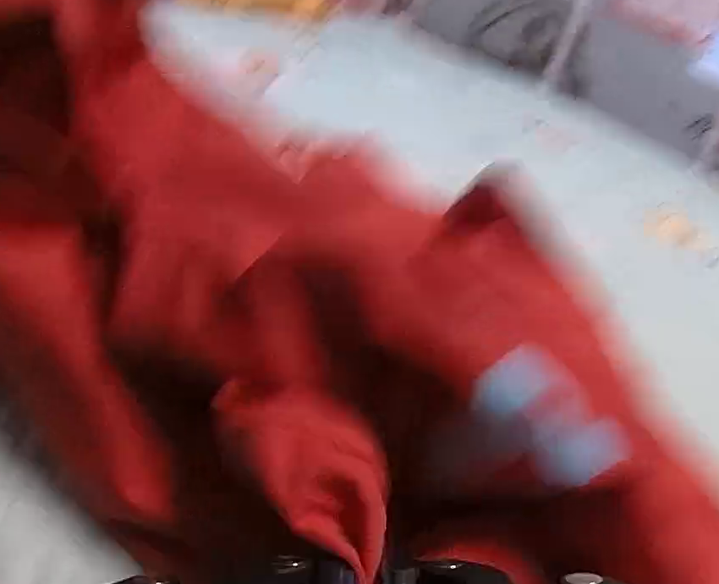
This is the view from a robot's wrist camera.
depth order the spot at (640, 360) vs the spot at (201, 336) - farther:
The spot at (640, 360).
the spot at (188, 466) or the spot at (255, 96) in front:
The spot at (188, 466).
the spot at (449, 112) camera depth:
86.5 centimeters.
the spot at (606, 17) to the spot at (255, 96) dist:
206.2 centimeters.
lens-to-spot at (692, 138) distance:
213.3 centimeters.
